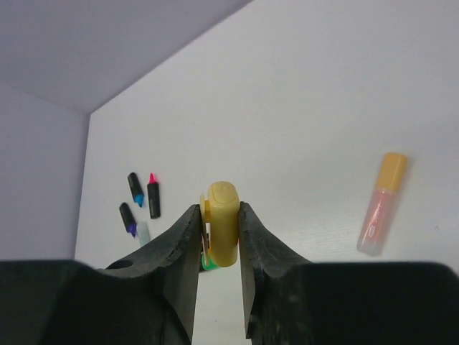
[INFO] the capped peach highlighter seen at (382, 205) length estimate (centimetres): 11
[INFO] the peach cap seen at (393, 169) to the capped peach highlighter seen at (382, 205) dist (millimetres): 41
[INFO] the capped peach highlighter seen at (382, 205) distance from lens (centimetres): 31
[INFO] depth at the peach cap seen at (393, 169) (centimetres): 31
